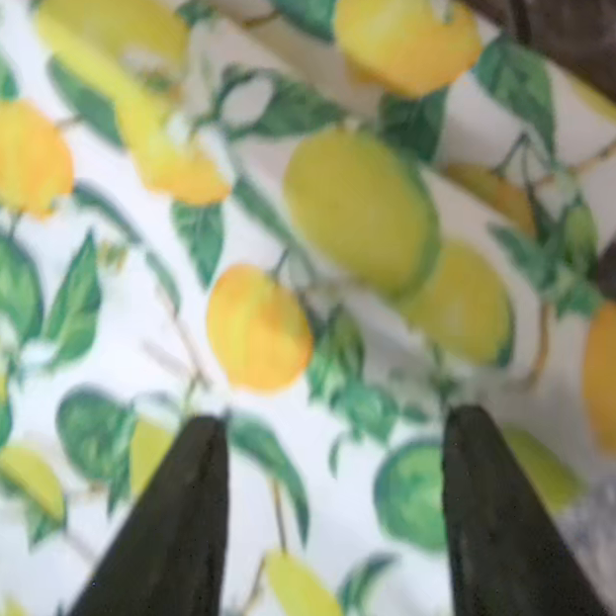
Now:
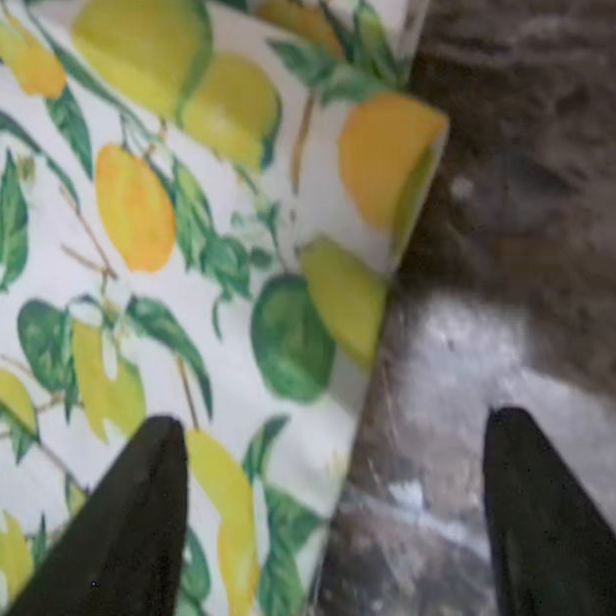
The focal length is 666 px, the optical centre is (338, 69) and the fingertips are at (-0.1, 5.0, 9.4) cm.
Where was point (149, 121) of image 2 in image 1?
[329, 269]
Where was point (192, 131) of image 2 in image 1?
[405, 307]
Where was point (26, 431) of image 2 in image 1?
[48, 516]
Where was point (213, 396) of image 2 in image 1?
[310, 523]
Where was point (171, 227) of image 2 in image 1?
[302, 358]
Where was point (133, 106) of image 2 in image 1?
[315, 253]
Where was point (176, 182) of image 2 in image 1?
[329, 324]
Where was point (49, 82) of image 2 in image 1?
[192, 191]
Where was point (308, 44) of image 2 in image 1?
[517, 230]
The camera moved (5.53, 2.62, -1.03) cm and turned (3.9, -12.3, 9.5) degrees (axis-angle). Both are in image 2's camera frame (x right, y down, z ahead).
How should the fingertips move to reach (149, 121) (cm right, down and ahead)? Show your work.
Match in image 1: (329, 269)
Lens distortion: small
Without the rotation = (329, 269) rotated by (-3.9, 12.3, -9.5) degrees = (514, 312)
Parallax in x = 514 − 149 = 365 px
Pixels from centre = 514 − 338 = 176 px
Depth = (focal length × move right − pixels from centre × move ahead) ÷ parallax = (666 × 5.53 − 176 × (-1.03)) ÷ 365 = (3682.98 − (-181.28)) ÷ 365 = 3864.26 ÷ 365 = 10.6 cm
Right of the camera = (x − centre x) × depth ÷ focal length = (149 − 338) × 10.6 ÷ 666 = -3.0 cm
Down from the camera = (y − centre y) × depth ÷ focal length = (121 − 69) × 10.6 ÷ 666 = 0.8 cm
From the fingertips = (right, down, depth) − fingertips = (-3.0, 0.8, 10.6) − (-0.1, 5.0, 9.4) = (-2.9, -4.2, 1.2) cm
Would the fingertips close on that exact spot? no
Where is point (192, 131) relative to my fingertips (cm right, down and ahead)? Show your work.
Match in image 1: (405, 307)
Lens distortion: small
Without the rotation = (405, 307) rotated by (-3.9, 12.3, -9.5) degrees = (605, 346)
Parallax in x = 605 − 192 = 413 px
Pixels from centre = 605 − 338 = 267 px
Depth = (focal length × move right − pixels from centre × move ahead) ÷ parallax = (666 × 5.53 − 267 × (-1.03)) ÷ 413 = (3682.98 − (-275.01)) ÷ 413 = 3957.99 ÷ 413 = 9.6 cm
Right of the camera = (x − centre x) × depth ÷ focal length = (192 − 338) × 9.6 ÷ 666 = -2.1 cm
Down from the camera = (y − centre y) × depth ÷ focal length = (131 − 69) × 9.6 ÷ 666 = 0.9 cm
From the fingertips = (right, down, depth) − fingertips = (-2.1, 0.9, 9.6) − (-0.1, 5.0, 9.4) = (-2.0, -4.1, 0.2) cm
Would the fingertips close on that exact spot? no
